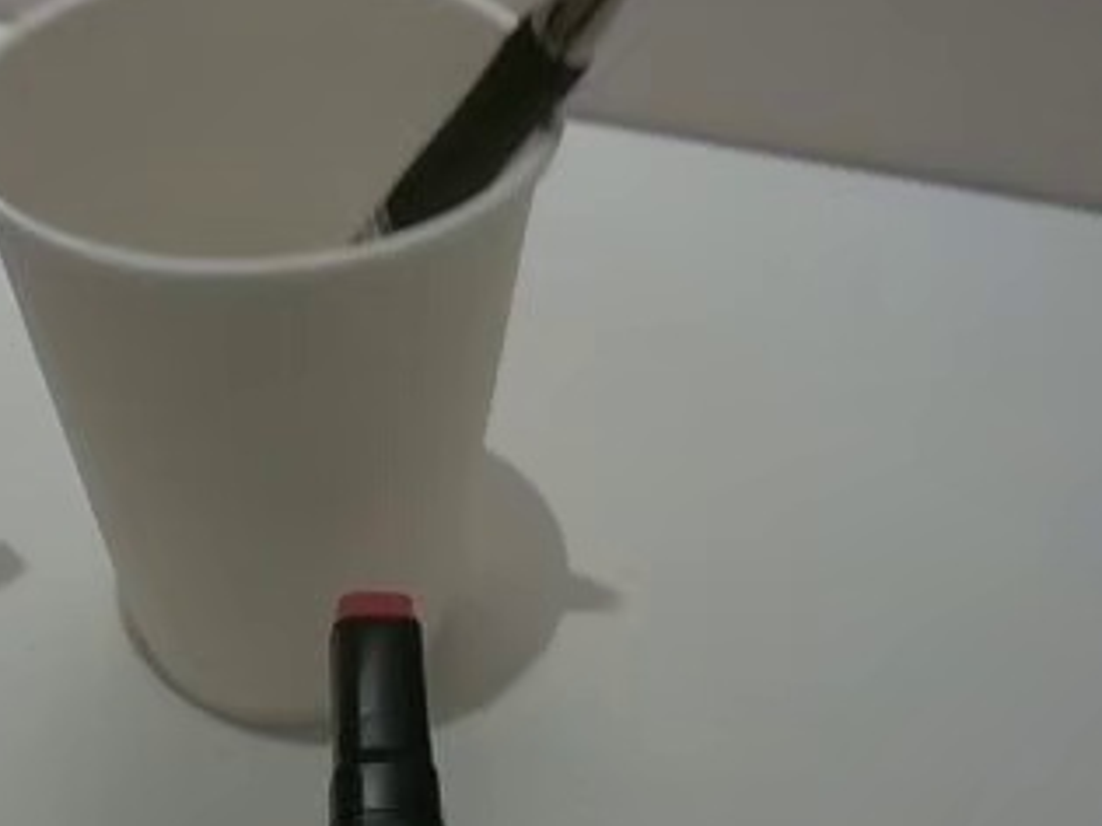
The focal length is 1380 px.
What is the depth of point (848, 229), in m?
0.370
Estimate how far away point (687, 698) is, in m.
0.271
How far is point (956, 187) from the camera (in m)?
0.382
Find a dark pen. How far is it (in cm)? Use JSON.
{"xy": [502, 89], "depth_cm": 18.2}
